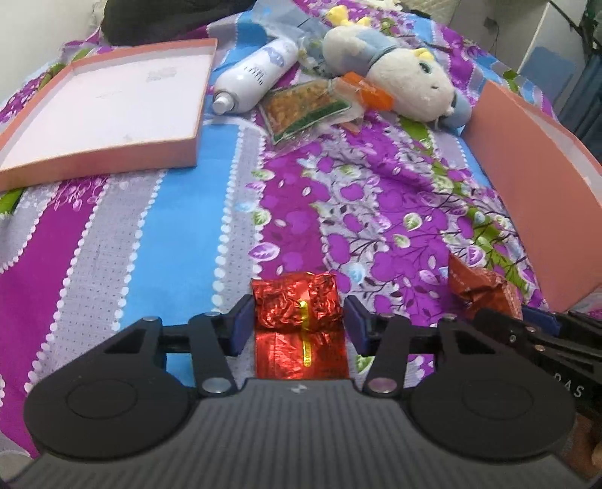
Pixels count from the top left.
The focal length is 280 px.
Question: Along the camera's viewing axis, how much farther is pixel (206, 56) than pixel (405, 53)? Use a full sentence.
Answer: Compared with pixel (405, 53), pixel (206, 56) is farther from the lens by 9.1 centimetres.

Question: Where along the depth axis is the bed seen at (151, 233), counting from the camera? Use a full sentence.
Answer: The estimated depth of the bed seen at (151, 233) from the camera is 19.2 centimetres.

Question: Compute the depth of pixel (449, 112) in camera coordinates. Use a full sentence.
Answer: From the viewpoint of this photo, pixel (449, 112) is 35.2 centimetres away.

Question: What is the depth value of the crinkled red foil packet seen at (297, 320)? Use a full sentence.
Answer: The z-distance from the camera to the crinkled red foil packet seen at (297, 320) is 15.1 centimetres.

Question: Need the farther of pixel (267, 213) and pixel (358, 395) from the camera. Use a full sentence.
Answer: In terms of distance to the camera, between pixel (267, 213) and pixel (358, 395) the larger belongs to pixel (267, 213).

Question: Let me know the depth of pixel (335, 209). Use a full sentence.
Answer: The distance between the lens and pixel (335, 209) is 24.6 centimetres.

